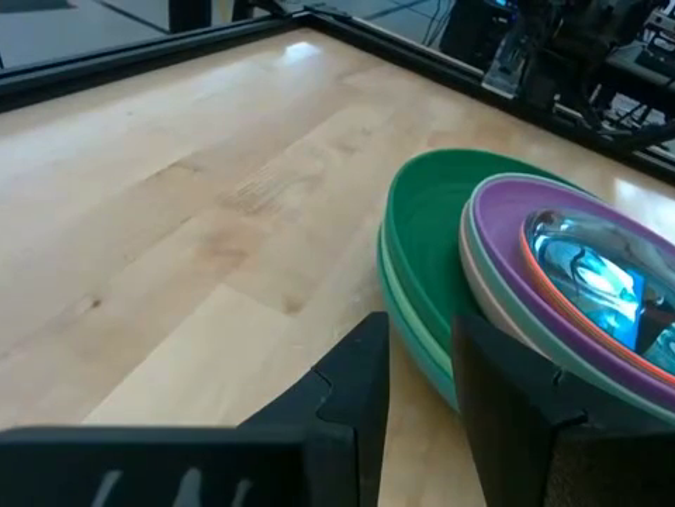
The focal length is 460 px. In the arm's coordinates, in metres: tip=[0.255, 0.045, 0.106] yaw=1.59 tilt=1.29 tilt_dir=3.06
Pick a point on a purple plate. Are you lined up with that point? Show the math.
Purple plate: at (506, 197)
Where the gripper would land, going straight down: below the image
Offset right in the image ≈ 0.099 m
Offset up in the image ≈ 0.199 m
Image right, in the arm's axes = (cos(yaw), sin(yaw)) = (cos(1.59), sin(1.59)) = (-0.019, 1.000)
Image up, in the arm's axes = (-sin(yaw), cos(yaw)) = (-1.000, -0.019)
Move = offset right * image right + offset up * image up = 0.099 * (-0.019, 1.000) + 0.199 * (-1.000, -0.019) = (-0.201, 0.095) m
Goal = tip + move = (0.255, 0.045) + (-0.201, 0.095) = (0.054, 0.140) m
Length of the move = sqrt((-0.201)^2 + 0.095^2) = 0.222 m
Lined up (within 0.02 m)? 0.222 >= 0.02, so no
